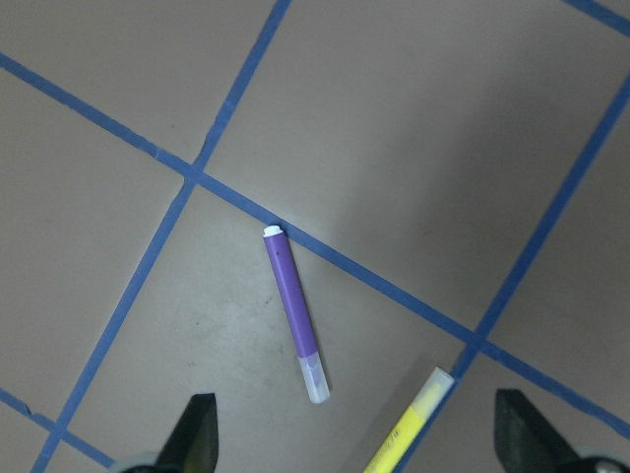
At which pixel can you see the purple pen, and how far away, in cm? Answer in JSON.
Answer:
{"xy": [293, 313], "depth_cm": 33.6}

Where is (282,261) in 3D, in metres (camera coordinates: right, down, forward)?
(-0.026, 0.017, 0.329)

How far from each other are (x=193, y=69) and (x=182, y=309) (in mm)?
181

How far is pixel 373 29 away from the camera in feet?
1.059

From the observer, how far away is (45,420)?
369 mm

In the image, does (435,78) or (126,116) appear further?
(126,116)

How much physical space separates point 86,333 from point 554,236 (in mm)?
361

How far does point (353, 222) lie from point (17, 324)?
0.921ft

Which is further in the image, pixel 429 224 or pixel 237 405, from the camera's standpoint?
pixel 237 405

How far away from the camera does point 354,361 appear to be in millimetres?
344

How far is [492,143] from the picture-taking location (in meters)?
0.323

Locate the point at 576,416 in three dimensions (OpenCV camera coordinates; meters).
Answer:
(0.190, 0.130, 0.334)

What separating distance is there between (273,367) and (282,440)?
0.194ft

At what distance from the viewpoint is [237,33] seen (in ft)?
1.086

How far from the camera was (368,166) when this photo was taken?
331 millimetres

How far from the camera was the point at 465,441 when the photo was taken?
0.342 metres

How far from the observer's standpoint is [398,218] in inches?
13.10
